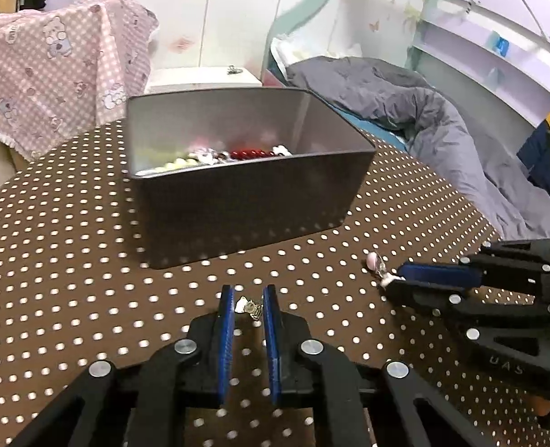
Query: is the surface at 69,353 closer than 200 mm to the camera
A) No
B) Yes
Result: B
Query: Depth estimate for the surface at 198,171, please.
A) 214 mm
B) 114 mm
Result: B
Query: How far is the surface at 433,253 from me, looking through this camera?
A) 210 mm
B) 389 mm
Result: A
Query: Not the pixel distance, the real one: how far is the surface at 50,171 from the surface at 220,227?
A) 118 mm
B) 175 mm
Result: B
